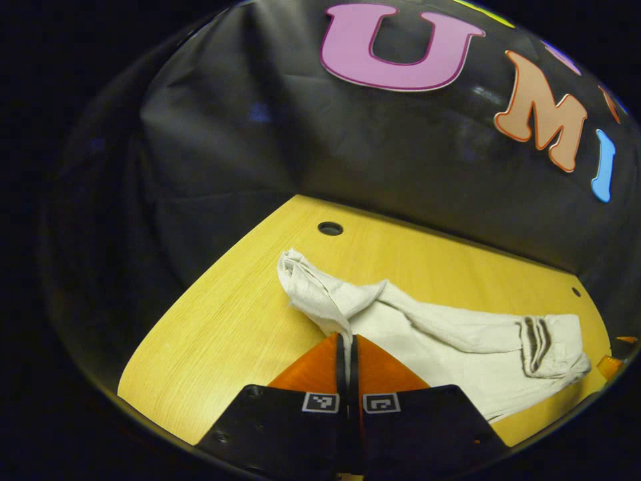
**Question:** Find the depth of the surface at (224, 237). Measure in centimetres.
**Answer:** The depth is 58.9 centimetres.

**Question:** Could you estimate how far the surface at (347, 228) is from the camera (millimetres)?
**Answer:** Approximately 471 millimetres.

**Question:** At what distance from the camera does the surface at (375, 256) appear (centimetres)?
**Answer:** The camera is 38.9 centimetres from the surface at (375, 256).

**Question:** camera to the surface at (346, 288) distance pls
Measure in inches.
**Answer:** Roughly 9.4 inches from the viewpoint.

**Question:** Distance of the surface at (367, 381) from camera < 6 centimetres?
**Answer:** No.

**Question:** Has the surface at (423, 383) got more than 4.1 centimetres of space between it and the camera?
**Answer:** Yes.

